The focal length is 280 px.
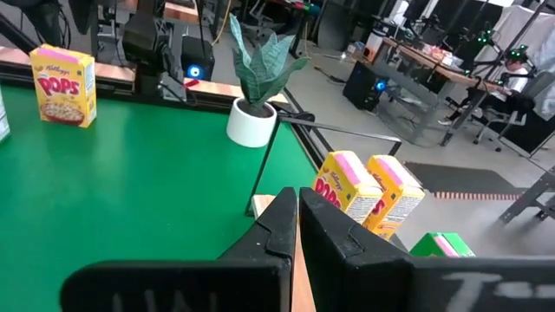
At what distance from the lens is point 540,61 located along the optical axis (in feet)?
11.142

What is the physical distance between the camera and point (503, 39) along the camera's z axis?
3.382 metres

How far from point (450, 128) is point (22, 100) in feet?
13.829

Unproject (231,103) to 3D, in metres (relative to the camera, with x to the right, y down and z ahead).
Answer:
(-0.116, -0.140, 0.754)

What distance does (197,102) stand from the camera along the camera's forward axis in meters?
0.701

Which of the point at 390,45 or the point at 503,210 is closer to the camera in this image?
the point at 503,210

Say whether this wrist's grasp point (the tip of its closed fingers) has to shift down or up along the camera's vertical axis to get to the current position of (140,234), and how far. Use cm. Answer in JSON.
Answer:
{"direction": "down", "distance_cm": 8.5}

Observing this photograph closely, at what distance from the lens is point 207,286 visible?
0.035 metres

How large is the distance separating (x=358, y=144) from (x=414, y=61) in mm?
1591

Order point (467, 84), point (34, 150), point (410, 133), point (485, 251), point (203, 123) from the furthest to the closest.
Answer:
point (410, 133) > point (467, 84) > point (485, 251) > point (203, 123) > point (34, 150)

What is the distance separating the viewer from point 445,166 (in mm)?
3273

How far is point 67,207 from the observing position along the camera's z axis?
1.224 feet

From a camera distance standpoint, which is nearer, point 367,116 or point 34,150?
point 34,150

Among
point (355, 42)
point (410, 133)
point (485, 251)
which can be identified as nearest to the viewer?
point (485, 251)

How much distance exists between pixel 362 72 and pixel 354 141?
1.416m

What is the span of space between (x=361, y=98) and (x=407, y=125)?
2.360 ft

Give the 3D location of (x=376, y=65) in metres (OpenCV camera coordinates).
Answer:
(1.393, -1.251, 3.893)

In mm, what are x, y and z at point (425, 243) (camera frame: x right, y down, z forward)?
(156, 92, 294)

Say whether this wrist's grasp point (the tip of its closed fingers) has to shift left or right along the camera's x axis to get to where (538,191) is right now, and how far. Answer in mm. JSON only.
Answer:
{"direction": "right", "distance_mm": 2368}

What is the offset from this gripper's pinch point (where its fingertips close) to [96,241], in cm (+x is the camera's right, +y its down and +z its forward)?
(-23.2, 8.7, 23.8)

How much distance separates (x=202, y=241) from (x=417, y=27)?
4617mm

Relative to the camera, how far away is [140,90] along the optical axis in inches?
25.38

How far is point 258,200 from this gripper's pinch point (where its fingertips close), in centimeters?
33.0

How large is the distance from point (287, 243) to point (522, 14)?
4616 millimetres

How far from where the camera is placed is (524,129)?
3.885 m

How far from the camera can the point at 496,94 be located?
3669 millimetres
